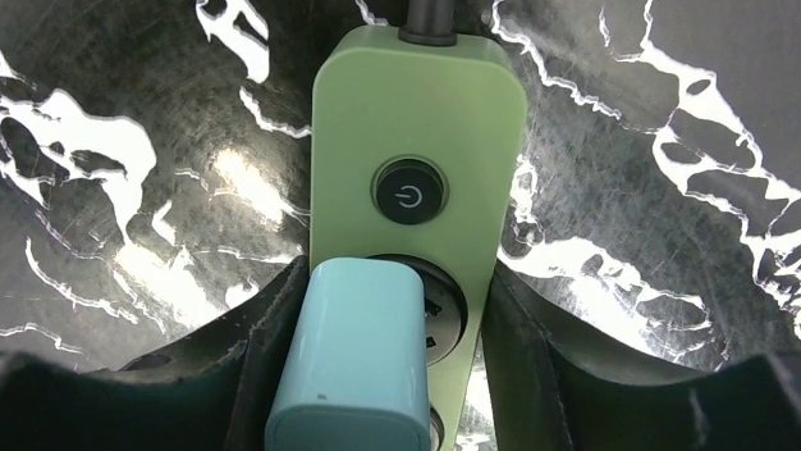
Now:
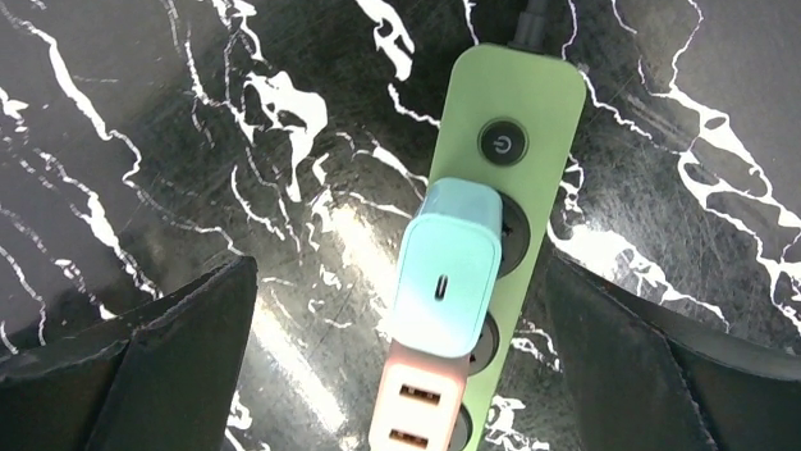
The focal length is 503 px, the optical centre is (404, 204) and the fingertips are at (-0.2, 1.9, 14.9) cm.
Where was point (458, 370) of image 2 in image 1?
out of view
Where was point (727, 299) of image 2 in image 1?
[707, 287]
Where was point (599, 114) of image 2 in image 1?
[551, 95]
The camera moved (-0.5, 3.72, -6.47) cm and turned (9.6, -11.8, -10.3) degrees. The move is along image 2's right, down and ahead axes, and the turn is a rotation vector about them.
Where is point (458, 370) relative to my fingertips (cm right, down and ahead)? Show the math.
Same point in image 1: out of view, so can't triangulate
Estimated depth ≈ 15.1 cm
Right of the camera = (x − centre x) × depth ÷ focal length = (458 − 404) × 15.1 ÷ 503 = 1.6 cm
Down from the camera = (y − centre y) × depth ÷ focal length = (370 − 204) × 15.1 ÷ 503 = 5.0 cm
Offset = (right, down, depth) − fingertips = (1.6, 5.0, 15.1) − (-0.2, 1.9, 14.9) = (1.8, 3.1, 0.2) cm
Between the fingers? no
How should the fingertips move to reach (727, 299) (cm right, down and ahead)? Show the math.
Same point in image 1: (707, 287)
Lens distortion: small
Corrected for the turn = (707, 287) rotated by (-9.6, 11.8, 10.3) degrees = (861, 477)
Disparity in y = 477 − 299 = 178 px
Pixels from centre = 477 − 204 = 273 px
Depth = (focal length × move down − pixels from centre × move ahead) ÷ disparity = (503 × 3.72 − 273 × (-6.47)) ÷ 178 = (1871.16 − (-1766.31)) ÷ 178 = 3637.47 ÷ 178 = 20.4 cm
Right of the camera ≈ 13.3 cm
Down from the camera ≈ 3.9 cm
Offset = (right, down, depth) − fingertips = (13.3, 3.9, 20.4) − (-0.2, 1.9, 14.9) = (13.5, 2.0, 5.5) cm
Between the fingers? no
